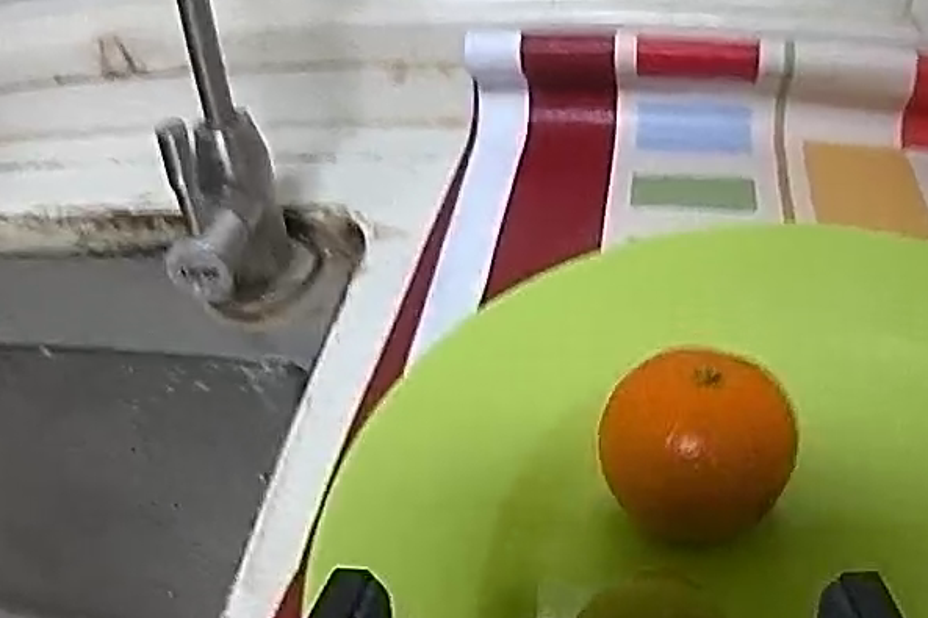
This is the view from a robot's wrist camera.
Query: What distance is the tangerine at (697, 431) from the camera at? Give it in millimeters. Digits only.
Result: 189
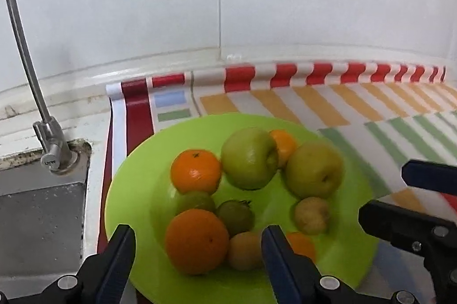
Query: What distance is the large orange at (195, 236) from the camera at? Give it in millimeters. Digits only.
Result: 154
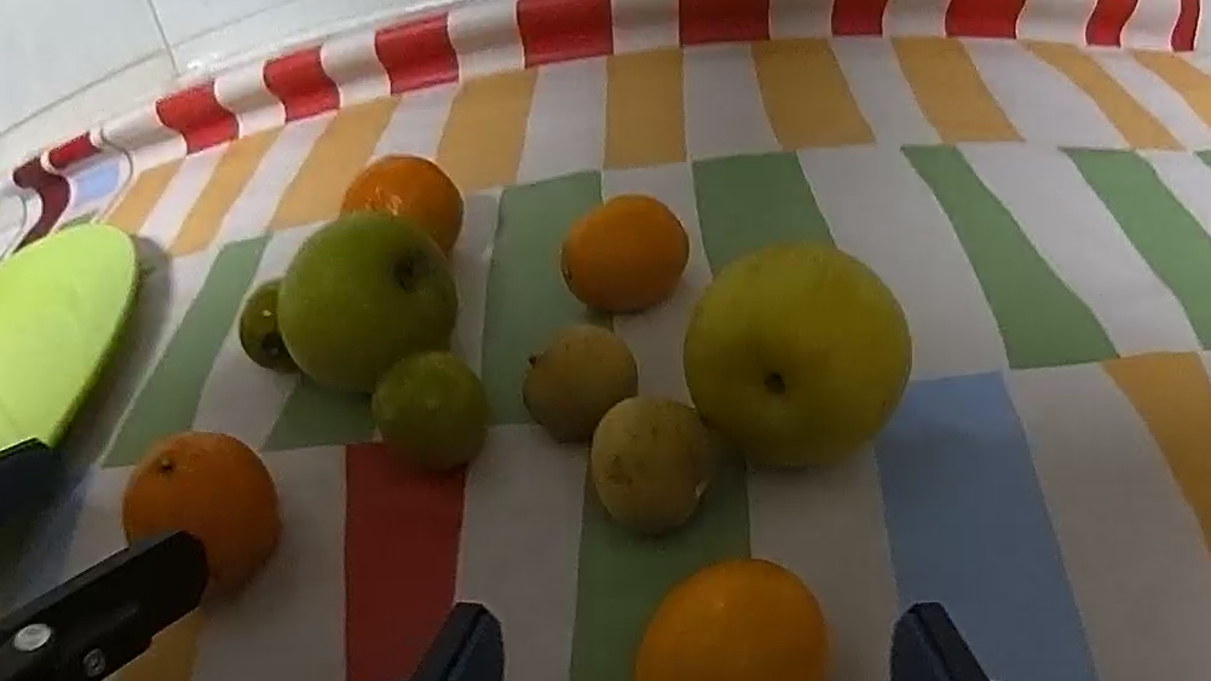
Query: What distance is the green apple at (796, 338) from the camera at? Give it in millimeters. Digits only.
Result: 146
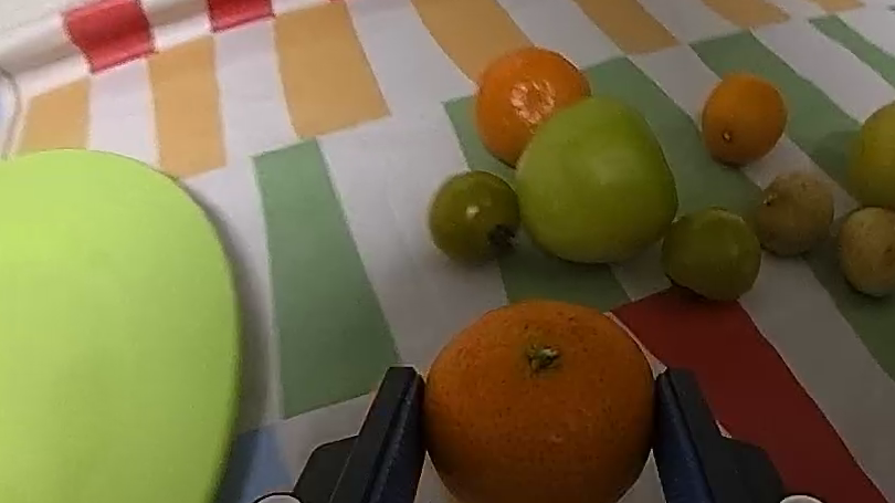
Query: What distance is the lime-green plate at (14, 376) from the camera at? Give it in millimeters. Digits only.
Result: 166
